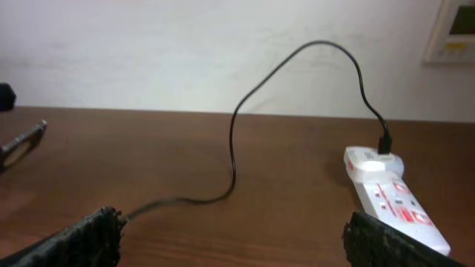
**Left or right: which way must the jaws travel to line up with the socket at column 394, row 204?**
Right.

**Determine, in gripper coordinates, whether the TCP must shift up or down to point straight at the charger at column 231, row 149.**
Down.

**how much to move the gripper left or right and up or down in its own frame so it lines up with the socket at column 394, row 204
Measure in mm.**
Right: 195 millimeters, down: 131 millimeters.

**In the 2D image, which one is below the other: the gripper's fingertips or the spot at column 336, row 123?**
The gripper's fingertips.

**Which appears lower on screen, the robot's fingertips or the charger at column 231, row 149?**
The robot's fingertips.

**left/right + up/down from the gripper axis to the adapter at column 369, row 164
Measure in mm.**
Right: 185 millimeters, down: 107 millimeters.

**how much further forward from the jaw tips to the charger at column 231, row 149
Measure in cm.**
Approximately 34.7 centimeters.

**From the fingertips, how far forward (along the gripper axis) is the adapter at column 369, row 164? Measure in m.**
Approximately 0.215 meters.

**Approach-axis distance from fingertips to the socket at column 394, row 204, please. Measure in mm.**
Approximately 161 millimeters.

